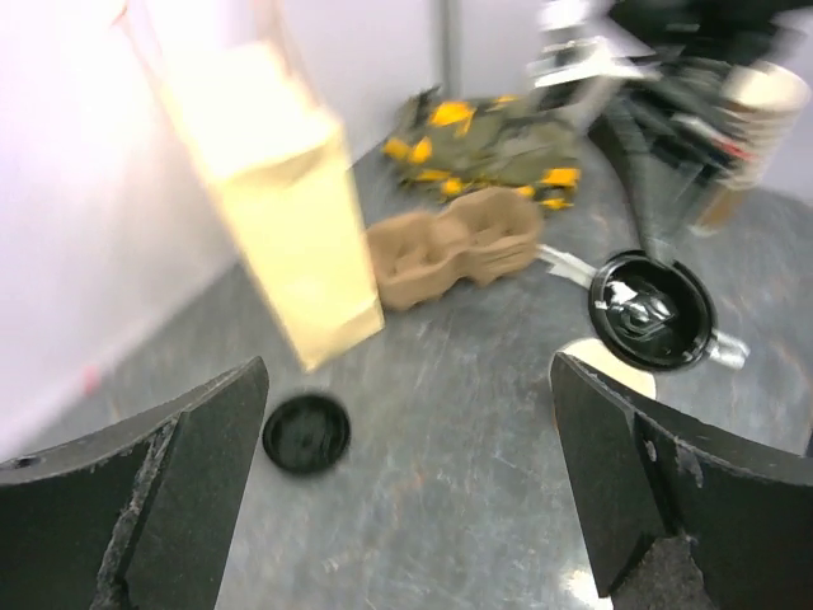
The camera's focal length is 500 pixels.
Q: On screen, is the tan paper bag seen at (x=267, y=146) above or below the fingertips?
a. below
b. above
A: b. above
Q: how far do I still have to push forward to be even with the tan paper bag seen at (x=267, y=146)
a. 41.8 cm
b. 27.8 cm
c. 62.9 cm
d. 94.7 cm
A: b. 27.8 cm
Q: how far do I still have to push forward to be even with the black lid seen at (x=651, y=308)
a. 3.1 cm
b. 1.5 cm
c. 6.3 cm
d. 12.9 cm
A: d. 12.9 cm
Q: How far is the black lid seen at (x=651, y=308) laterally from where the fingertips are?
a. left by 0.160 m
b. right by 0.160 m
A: b. right by 0.160 m
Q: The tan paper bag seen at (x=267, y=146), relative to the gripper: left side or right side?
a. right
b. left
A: b. left
